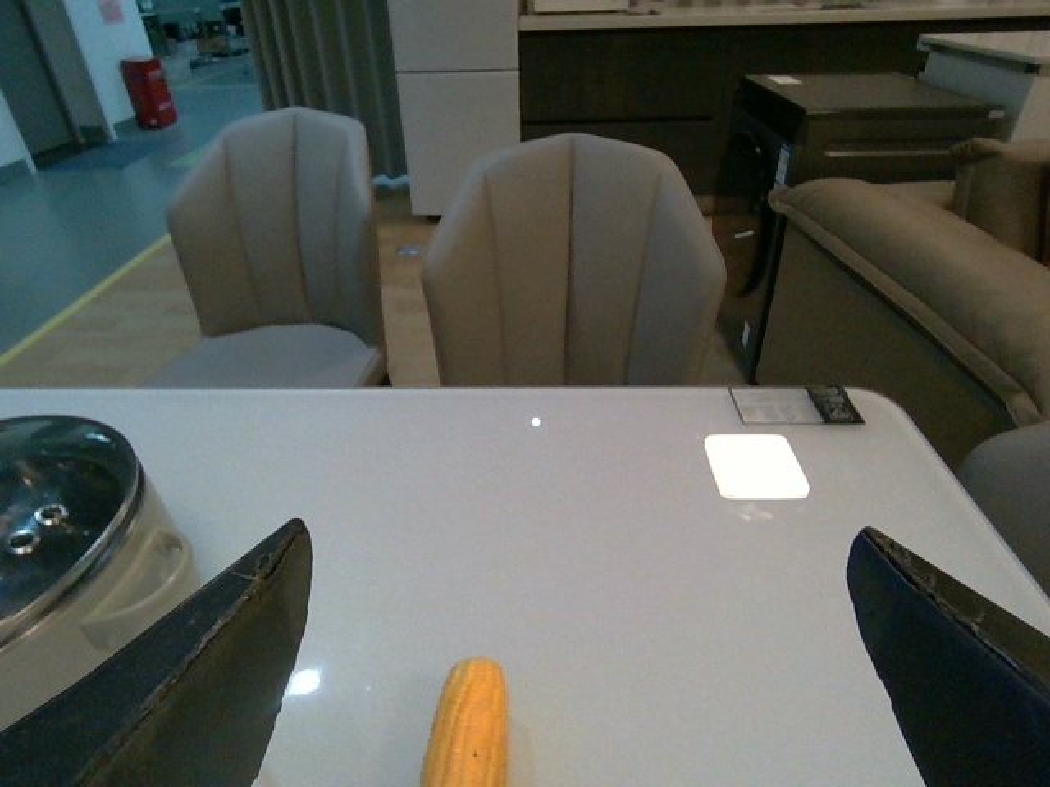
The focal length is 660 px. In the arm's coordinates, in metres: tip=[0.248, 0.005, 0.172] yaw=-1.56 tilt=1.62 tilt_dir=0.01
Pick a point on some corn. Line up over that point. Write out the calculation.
Corn: at (468, 722)
Spot straight below the gripper: below the picture
Offset right in the picture ≈ -0.047 m
Offset up in the picture ≈ 0.170 m
Picture right, in the arm's axes = (cos(yaw), sin(yaw)) = (cos(-1.56), sin(-1.56)) = (0.011, -1.000)
Picture up, in the arm's axes = (-sin(yaw), cos(yaw)) = (1.000, 0.011)
Move = offset right × picture right + offset up × picture up = -0.047 × (0.011, -1.000) + 0.170 × (1.000, 0.011) = (0.169, 0.049) m
Goal = tip + move = (0.248, 0.005) + (0.169, 0.049) = (0.417, 0.054) m
Distance to move = √(0.169² + 0.049²) = 0.176 m
Lined up before the move (within 0.02 m)? 0.176 ≥ 0.02, so no
